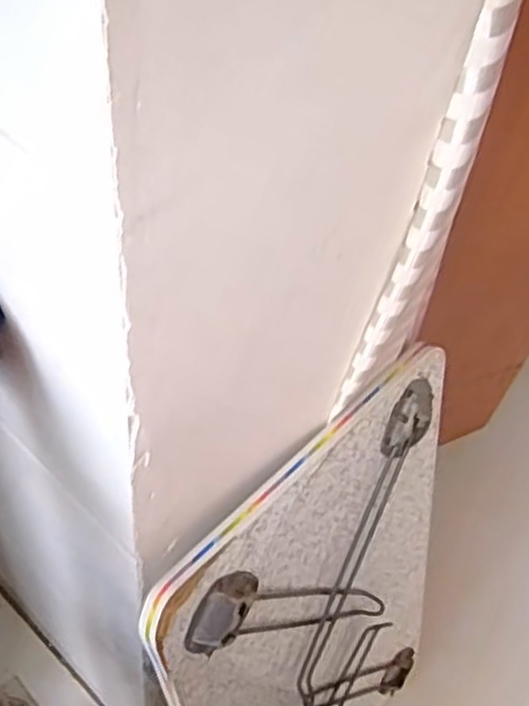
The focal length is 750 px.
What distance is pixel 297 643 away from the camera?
2.363 ft

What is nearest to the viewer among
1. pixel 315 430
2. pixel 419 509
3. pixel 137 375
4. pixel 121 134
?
pixel 121 134

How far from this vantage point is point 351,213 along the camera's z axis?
18.12 inches

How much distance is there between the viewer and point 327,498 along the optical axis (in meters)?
0.652

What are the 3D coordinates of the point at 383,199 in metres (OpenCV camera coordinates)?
(0.070, -0.089, 0.477)

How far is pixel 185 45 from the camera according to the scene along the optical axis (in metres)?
0.291

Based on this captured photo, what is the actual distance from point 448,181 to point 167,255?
0.222 metres

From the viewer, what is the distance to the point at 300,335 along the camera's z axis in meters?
0.516

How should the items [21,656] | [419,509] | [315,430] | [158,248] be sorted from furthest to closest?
[21,656] → [419,509] → [315,430] → [158,248]

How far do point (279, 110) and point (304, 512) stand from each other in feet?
1.193

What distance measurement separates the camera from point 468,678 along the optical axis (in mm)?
1089

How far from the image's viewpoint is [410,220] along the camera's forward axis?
52.0 centimetres

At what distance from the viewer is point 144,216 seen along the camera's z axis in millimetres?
323

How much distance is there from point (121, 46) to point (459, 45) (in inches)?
9.14

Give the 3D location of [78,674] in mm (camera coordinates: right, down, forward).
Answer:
(-263, 455, 1000)

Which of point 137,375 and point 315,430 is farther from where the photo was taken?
point 315,430

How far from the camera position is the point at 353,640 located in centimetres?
83.5

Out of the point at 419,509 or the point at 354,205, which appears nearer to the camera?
the point at 354,205

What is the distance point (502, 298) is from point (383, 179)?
1.585 ft

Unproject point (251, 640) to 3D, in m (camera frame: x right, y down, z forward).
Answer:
(-0.011, 0.255, 0.639)

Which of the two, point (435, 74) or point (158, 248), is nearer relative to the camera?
point (158, 248)

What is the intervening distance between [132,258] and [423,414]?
452mm

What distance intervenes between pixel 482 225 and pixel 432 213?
29.5 centimetres
